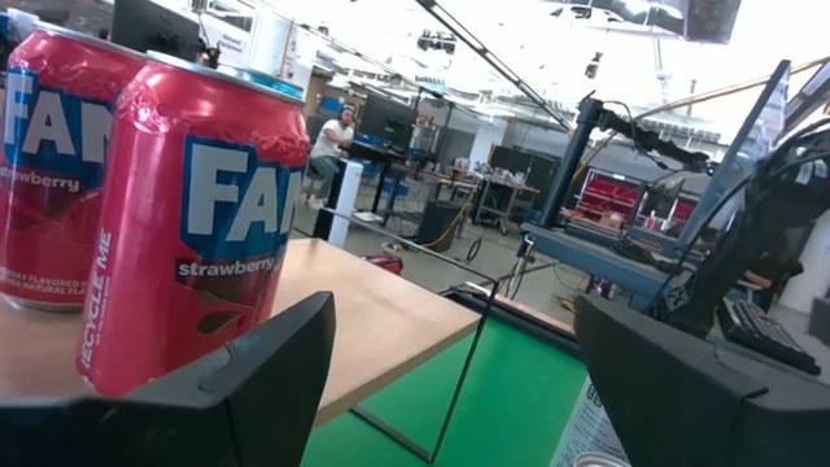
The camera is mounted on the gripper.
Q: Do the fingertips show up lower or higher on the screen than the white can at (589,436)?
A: Higher.
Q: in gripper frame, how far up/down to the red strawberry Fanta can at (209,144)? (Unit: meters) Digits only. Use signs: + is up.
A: 0.039
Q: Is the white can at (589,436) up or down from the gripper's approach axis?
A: down
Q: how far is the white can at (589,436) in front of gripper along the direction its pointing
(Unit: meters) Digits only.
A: 0.086
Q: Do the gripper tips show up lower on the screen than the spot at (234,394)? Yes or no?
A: No.
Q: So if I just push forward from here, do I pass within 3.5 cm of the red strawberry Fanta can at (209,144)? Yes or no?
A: No.
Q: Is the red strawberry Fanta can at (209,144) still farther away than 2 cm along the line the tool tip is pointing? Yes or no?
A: Yes.
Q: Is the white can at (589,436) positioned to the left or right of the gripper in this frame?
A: right
